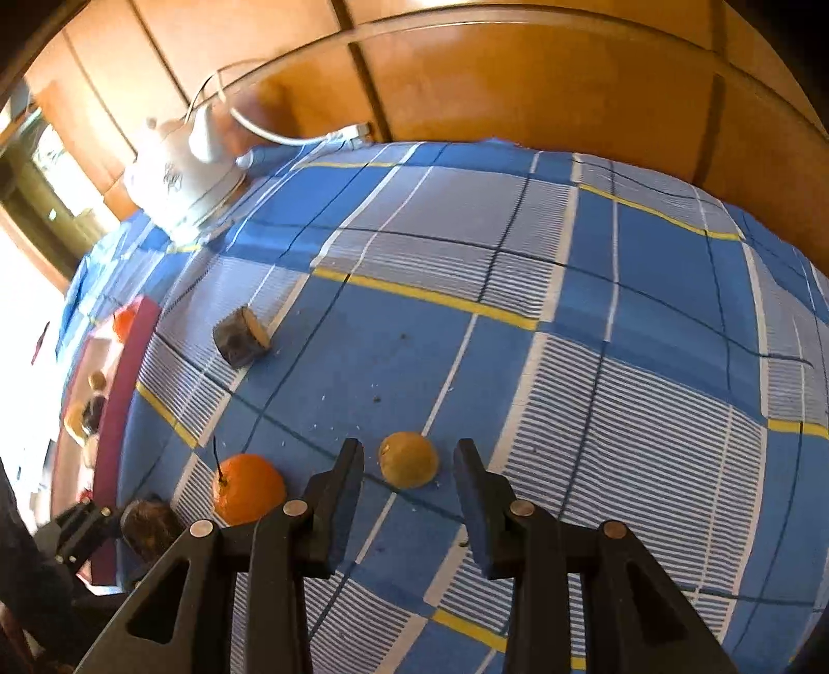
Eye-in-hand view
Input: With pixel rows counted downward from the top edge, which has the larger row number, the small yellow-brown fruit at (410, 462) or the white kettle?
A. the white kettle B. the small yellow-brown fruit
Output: B
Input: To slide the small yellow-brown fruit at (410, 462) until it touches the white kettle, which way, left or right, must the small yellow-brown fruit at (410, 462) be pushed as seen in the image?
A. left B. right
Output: A
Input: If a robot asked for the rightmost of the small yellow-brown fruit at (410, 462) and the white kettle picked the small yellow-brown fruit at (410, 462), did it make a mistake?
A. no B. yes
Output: A
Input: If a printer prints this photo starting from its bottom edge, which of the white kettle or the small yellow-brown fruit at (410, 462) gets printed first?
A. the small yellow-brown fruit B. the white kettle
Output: A
